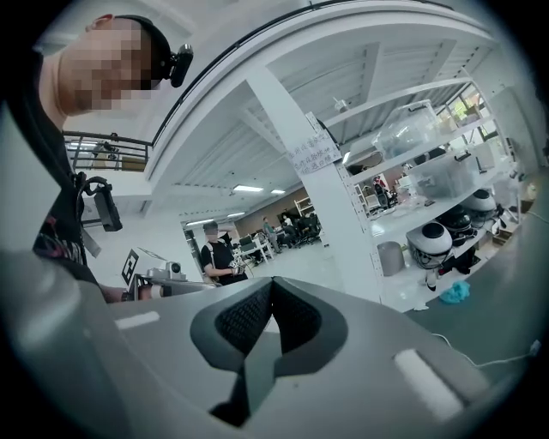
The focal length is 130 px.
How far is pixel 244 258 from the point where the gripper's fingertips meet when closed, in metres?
5.62

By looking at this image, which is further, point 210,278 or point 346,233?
point 210,278

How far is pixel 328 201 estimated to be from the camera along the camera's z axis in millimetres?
744

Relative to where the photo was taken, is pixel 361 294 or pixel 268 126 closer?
pixel 361 294

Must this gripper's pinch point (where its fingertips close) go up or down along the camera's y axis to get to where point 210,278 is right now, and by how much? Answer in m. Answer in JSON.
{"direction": "down", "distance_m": 0.726}

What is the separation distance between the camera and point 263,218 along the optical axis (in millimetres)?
5020

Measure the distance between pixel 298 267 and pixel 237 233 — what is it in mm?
3311

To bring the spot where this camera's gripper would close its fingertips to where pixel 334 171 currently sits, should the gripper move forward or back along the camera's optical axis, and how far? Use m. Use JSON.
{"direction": "forward", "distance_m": 0.602}

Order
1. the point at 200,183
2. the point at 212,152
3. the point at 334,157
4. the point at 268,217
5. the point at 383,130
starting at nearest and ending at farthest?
the point at 334,157 → the point at 383,130 → the point at 212,152 → the point at 200,183 → the point at 268,217

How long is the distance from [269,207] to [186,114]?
4.13m

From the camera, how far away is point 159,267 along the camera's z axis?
176mm

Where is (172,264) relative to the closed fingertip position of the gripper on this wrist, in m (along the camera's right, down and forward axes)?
(-0.177, 0.034, 0.081)

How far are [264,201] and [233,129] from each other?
11.483 feet

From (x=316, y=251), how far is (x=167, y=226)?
171.96 inches

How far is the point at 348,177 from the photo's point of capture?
2.513 ft

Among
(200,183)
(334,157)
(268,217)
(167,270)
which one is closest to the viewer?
(167,270)

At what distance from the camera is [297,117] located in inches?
29.25

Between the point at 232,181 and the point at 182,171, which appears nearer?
the point at 182,171

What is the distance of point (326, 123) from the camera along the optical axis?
758 millimetres

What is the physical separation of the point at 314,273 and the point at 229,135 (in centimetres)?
313.0

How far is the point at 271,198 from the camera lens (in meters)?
5.00

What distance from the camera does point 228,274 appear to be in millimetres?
1468

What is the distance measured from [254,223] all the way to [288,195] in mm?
1824

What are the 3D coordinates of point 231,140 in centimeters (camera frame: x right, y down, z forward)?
(-72.9, -124.9, 188.2)

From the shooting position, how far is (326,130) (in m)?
0.69

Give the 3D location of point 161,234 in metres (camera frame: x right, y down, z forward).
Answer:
(-2.882, 0.463, 2.632)

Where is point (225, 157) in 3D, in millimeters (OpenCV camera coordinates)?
(-966, -1129, 2257)
